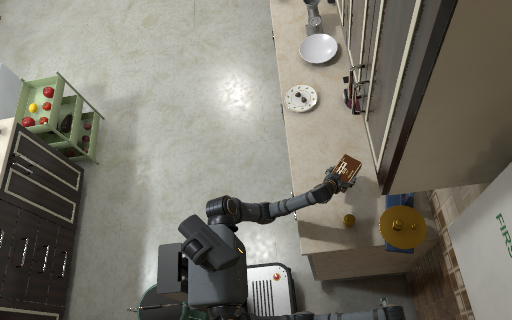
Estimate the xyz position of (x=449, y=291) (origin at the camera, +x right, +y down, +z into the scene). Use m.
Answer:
(0.828, 0.563, 1.629)

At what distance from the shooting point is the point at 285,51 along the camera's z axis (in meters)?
2.257

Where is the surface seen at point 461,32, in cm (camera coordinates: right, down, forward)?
(28.9, -18.0, 53.6)

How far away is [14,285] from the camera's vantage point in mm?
2262

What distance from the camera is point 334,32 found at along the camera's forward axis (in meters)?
2.252

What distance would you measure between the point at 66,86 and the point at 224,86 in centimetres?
162.7

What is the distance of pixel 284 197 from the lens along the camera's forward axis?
282.8cm

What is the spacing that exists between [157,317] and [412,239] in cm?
143.3

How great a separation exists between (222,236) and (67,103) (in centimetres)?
247.6

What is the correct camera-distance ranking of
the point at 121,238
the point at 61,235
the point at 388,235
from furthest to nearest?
the point at 121,238 > the point at 61,235 > the point at 388,235

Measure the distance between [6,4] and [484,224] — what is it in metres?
5.437

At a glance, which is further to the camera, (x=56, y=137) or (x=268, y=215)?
(x=56, y=137)

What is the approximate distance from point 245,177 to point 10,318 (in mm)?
1724

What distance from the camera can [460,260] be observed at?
102.8cm

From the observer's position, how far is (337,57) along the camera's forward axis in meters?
2.169

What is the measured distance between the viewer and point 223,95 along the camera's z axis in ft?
10.972

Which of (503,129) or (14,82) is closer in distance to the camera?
(503,129)

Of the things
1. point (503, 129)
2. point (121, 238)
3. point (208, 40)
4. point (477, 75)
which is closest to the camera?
point (477, 75)

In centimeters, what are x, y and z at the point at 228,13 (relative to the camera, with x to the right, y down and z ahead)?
(-27.3, -145.5, 377.7)

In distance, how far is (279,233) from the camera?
271.6 cm

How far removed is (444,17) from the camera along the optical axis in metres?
0.511

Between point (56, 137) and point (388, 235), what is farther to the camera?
point (56, 137)

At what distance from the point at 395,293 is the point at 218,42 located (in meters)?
2.627
